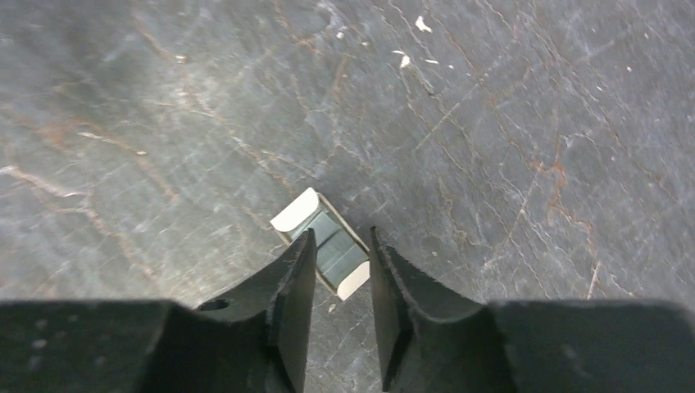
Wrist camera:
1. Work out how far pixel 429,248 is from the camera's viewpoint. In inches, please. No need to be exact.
Roughly 9 in.
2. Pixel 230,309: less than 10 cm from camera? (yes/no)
Yes.
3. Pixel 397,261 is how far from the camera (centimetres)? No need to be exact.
Roughly 10 cm.
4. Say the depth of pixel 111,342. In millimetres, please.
Roughly 32 mm.
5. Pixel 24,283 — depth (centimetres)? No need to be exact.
Roughly 19 cm.
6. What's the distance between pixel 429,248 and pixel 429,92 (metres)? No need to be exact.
Roughly 0.10 m.
